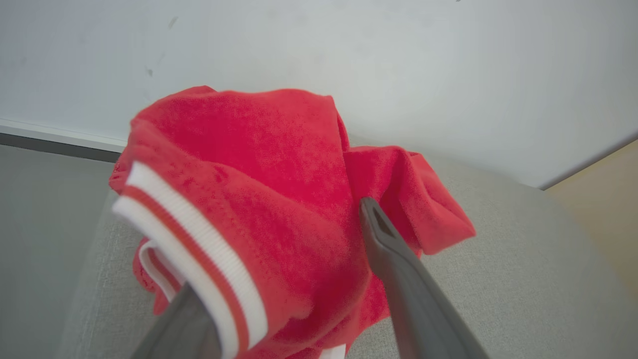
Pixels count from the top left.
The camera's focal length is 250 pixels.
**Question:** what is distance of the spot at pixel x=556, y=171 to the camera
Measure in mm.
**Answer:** Maybe 612 millimetres.

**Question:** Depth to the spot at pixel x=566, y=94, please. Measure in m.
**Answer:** Around 0.424 metres.

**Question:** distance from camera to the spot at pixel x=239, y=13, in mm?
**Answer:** Approximately 312 millimetres.

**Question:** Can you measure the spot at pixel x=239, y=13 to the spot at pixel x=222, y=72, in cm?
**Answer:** 9.0 centimetres or so.

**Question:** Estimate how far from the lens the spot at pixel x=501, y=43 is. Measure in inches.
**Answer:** Somewhere near 13.8 inches.

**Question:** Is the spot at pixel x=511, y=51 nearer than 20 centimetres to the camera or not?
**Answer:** No

